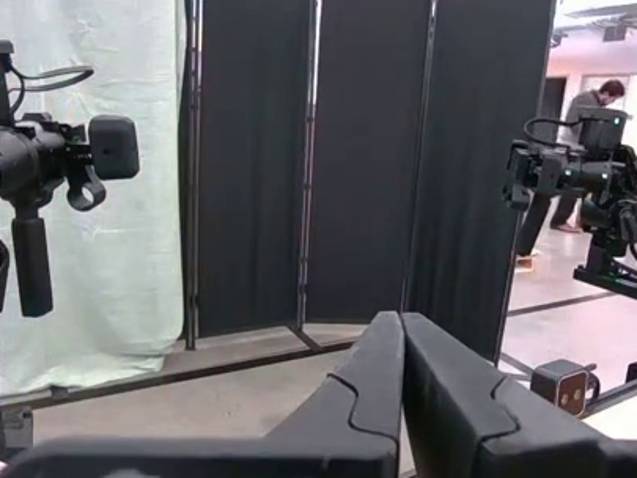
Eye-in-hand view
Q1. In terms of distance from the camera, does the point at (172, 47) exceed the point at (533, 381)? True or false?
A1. true

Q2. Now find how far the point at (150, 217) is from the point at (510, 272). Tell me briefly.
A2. Approximately 1.57 m.

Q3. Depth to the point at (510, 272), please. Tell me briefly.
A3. Somewhere near 2.26 m.

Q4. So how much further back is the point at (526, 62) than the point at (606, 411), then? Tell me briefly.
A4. Roughly 1.55 m.

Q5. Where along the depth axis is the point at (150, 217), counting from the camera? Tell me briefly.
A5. Looks like 2.06 m.

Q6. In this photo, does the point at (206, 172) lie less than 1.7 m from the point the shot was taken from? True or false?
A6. false

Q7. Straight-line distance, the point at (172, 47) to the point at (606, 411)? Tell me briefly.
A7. Approximately 1.94 m.

